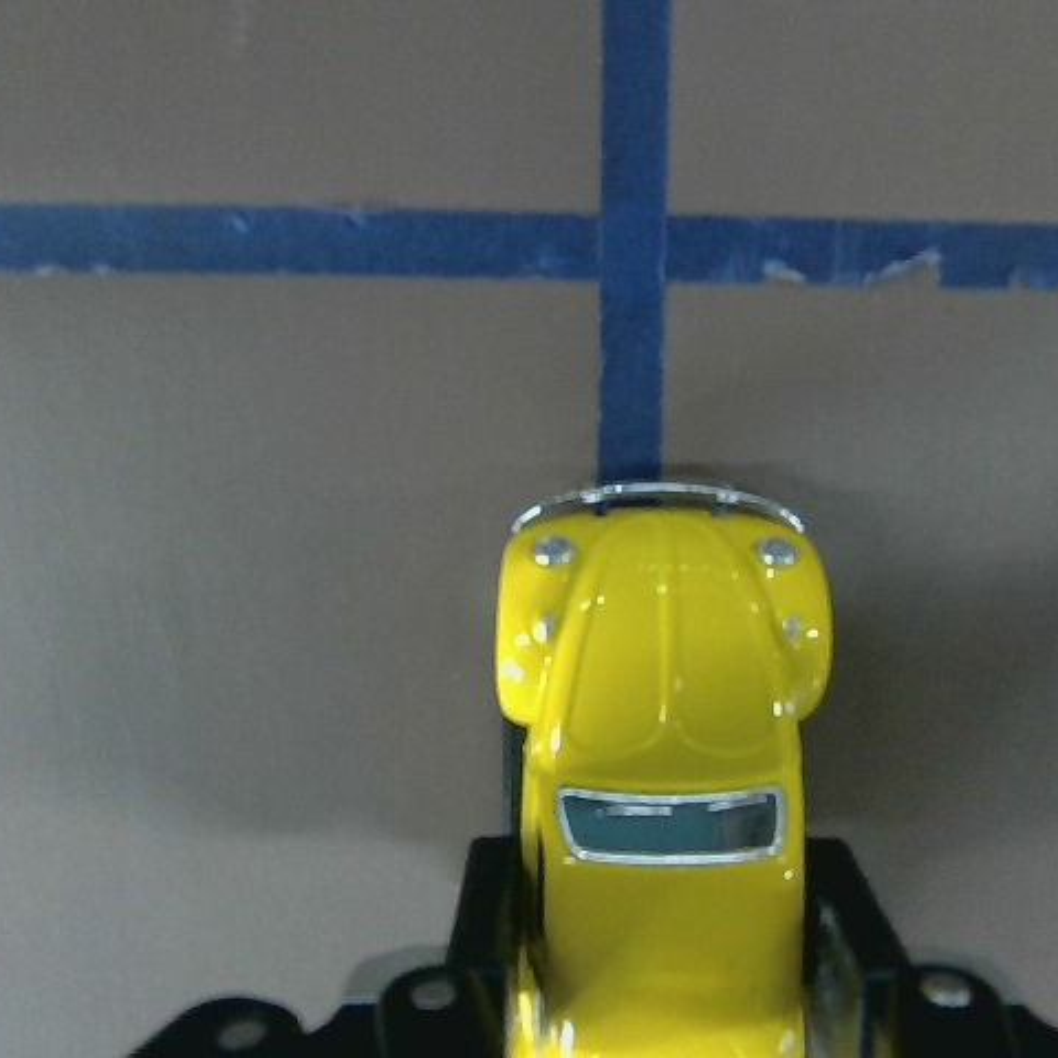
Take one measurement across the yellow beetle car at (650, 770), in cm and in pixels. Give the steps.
True span ~ 3.7 cm
Edge pixels: (523, 770), (801, 770)
Span in pixels = 801 - 523 = 278 px
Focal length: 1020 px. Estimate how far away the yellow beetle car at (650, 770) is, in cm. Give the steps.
Distance from the camera = focal length * true span / span in pixels = 1020 * 3.7 / 278 = 13.6 cm
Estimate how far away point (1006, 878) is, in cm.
17.4
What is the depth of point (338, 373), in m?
0.156
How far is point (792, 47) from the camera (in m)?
0.151
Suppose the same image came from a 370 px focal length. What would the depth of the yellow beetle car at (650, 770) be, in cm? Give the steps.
Distance from the camera = focal length * true span / span in pixels = 370 * 3.7 / 278 = 4.9 cm
